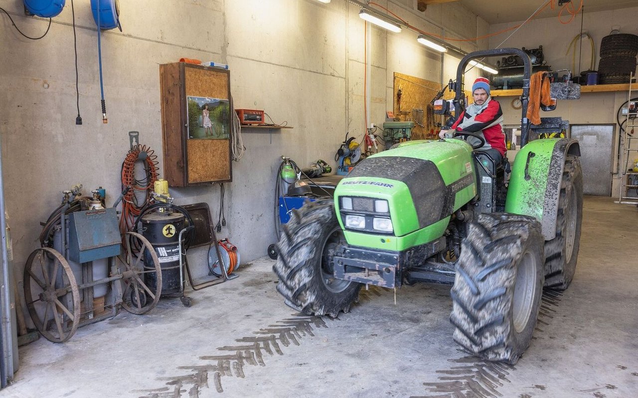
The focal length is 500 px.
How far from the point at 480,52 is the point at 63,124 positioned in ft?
10.8

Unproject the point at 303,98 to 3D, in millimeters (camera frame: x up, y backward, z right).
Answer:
(1241, -6141, -188)

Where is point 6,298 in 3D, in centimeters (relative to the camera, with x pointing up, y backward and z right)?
(-55, -276, -174)

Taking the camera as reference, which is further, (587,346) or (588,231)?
(588,231)

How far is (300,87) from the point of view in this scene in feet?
19.9

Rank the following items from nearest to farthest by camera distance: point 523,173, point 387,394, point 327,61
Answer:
1. point 387,394
2. point 523,173
3. point 327,61

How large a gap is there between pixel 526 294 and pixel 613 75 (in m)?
9.86

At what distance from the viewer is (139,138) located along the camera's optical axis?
4.20 metres

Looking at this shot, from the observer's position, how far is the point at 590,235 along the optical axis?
672 centimetres

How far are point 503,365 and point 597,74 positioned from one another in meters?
10.4

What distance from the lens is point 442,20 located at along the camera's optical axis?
33.9 ft

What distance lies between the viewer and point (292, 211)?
3537mm

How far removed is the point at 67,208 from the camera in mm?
3516

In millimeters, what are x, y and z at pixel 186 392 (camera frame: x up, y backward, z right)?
(-1013, -2600, -692)

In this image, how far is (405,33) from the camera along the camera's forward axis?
8648 mm

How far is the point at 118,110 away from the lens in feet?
13.2

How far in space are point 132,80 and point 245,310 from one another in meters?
2.11

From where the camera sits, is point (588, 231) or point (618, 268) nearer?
point (618, 268)

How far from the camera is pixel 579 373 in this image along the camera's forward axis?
2.80 meters

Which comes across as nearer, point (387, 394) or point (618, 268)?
point (387, 394)

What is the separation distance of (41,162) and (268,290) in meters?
2.07

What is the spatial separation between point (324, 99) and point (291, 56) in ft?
2.75

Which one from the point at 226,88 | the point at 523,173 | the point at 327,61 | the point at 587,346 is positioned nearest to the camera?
the point at 587,346
